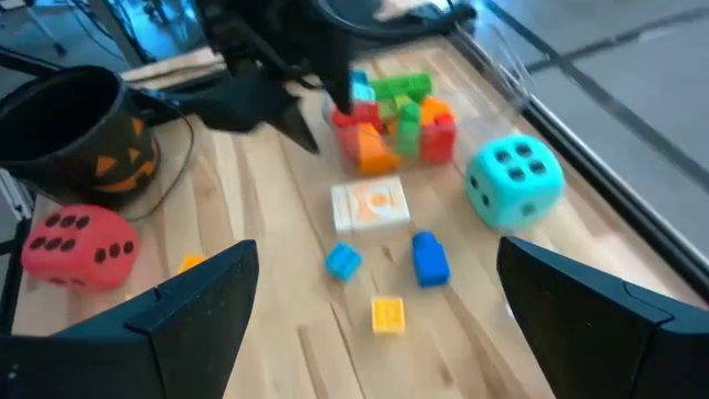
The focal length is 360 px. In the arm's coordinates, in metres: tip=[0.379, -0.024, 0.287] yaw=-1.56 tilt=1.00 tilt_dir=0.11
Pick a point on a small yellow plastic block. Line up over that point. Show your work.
Small yellow plastic block: at (388, 305)
Where the gripper would land: (410, 396)
Gap right in the picture ≈ -0.015 m
Gap up in the picture ≈ 0.082 m
Picture right, in the arm's axes = (cos(yaw), sin(yaw)) = (cos(-1.56), sin(-1.56)) = (0.011, -1.000)
Picture up, in the arm's axes = (-sin(yaw), cos(yaw)) = (1.000, 0.011)
Move = gap right · picture right + gap up · picture up = -0.015 · (0.011, -1.000) + 0.082 · (1.000, 0.011) = (0.082, 0.016) m
Goal = tip + move = (0.379, -0.024) + (0.082, 0.016) = (0.461, -0.008) m
Distance to move = √(0.082² + 0.016²) = 0.084 m
Already lined up (within 0.02 m)? 0.084 ≥ 0.02, so no
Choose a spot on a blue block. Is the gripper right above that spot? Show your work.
Blue block: at (429, 254)
Where the gripper would land: (410, 396)
Gap right in the picture ≈ 0.033 m
Gap up in the picture ≈ 0.133 m
Picture right, in the arm's axes = (cos(yaw), sin(yaw)) = (cos(-1.56), sin(-1.56)) = (0.011, -1.000)
Picture up, in the arm's axes = (-sin(yaw), cos(yaw)) = (1.000, 0.011)
Move = gap right · picture right + gap up · picture up = 0.033 · (0.011, -1.000) + 0.133 · (1.000, 0.011) = (0.133, -0.032) m
Goal = tip + move = (0.379, -0.024) + (0.133, -0.032) = (0.512, -0.056) m
Distance to move = √(0.133² + (-0.032)²) = 0.137 m
Lined up (within 0.02 m)? 0.137 ≥ 0.02, so no
